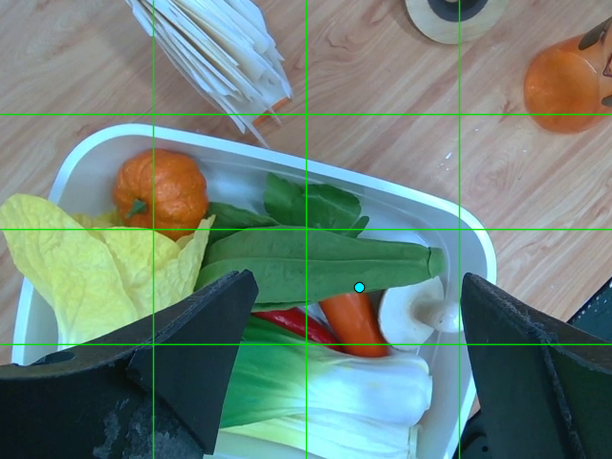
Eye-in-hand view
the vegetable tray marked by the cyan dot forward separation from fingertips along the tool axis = 9.1 centimetres
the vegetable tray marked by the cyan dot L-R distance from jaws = right 0.3 centimetres
